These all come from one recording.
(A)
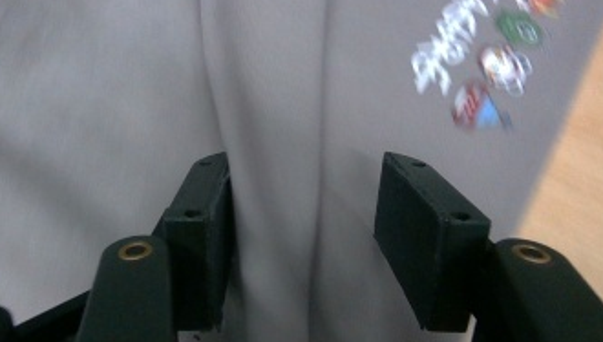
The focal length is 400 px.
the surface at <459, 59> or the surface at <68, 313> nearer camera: The surface at <68, 313>
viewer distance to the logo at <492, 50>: 5.7 inches
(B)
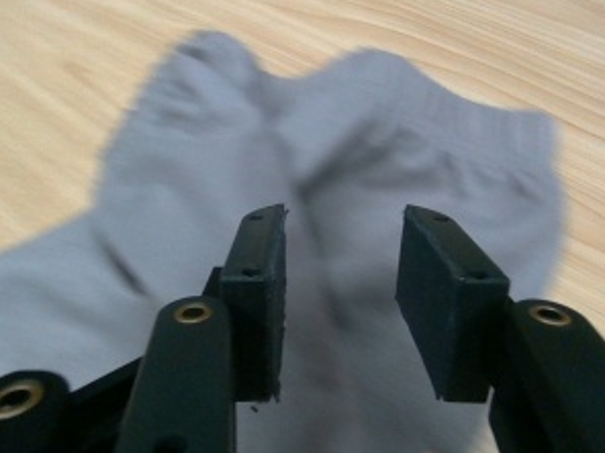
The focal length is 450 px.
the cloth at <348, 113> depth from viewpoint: 8.1 inches
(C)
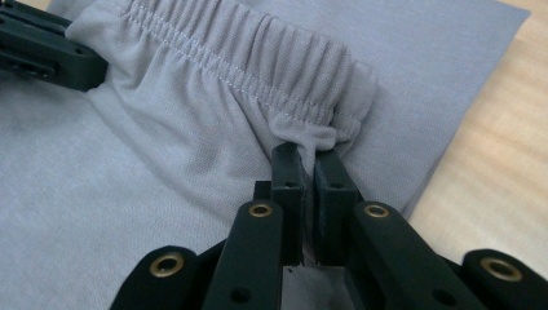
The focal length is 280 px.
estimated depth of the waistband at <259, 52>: 3.8 inches
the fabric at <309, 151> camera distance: 3.7 inches
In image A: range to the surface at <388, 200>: 3.6 inches
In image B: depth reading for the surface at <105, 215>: 7.1 inches
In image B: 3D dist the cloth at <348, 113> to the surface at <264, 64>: 2.3 inches
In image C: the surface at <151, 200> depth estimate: 3.9 inches
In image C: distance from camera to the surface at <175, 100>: 4.1 inches
